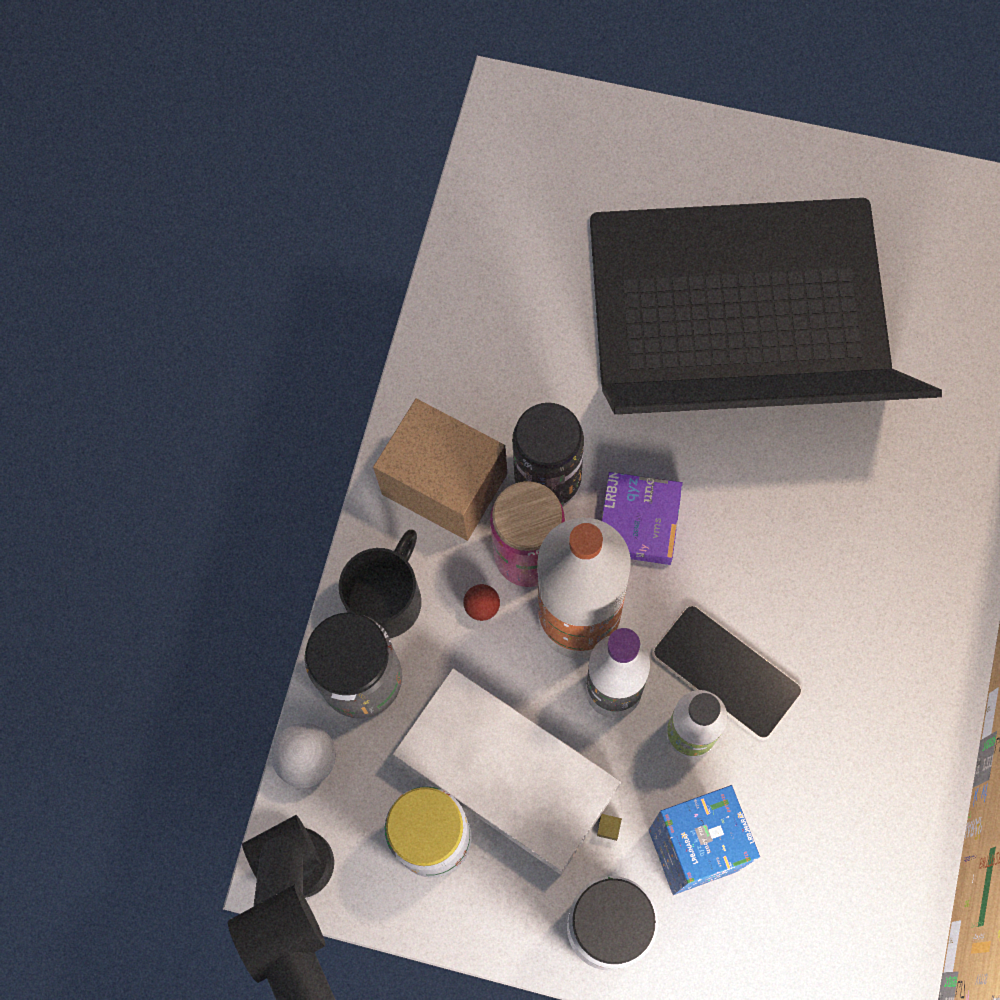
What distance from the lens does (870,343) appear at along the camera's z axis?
176.6cm

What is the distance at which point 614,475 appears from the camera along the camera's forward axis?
1.710m

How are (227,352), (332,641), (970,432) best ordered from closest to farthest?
1. (332,641)
2. (970,432)
3. (227,352)

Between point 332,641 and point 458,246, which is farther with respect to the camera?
point 458,246

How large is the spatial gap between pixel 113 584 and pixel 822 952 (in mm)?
1402

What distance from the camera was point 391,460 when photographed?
1.648m

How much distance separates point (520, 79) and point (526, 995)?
133.1 cm

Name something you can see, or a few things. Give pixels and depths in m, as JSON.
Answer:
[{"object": "jar", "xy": [523, 529], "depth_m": 1.564}, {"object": "bottle", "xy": [696, 723], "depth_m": 1.514}]

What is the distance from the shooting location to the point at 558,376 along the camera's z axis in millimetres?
1777

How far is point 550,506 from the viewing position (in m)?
1.570

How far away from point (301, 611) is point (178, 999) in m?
0.622

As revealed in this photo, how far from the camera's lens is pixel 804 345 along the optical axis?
5.799 ft

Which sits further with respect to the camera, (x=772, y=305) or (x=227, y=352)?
(x=227, y=352)

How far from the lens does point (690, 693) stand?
155.2cm

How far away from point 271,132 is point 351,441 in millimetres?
614

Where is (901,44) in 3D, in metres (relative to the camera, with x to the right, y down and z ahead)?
(0.727, -0.824, 2.815)

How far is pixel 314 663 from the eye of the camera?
5.081ft

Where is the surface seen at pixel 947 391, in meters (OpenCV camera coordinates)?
(0.506, -0.123, 1.758)
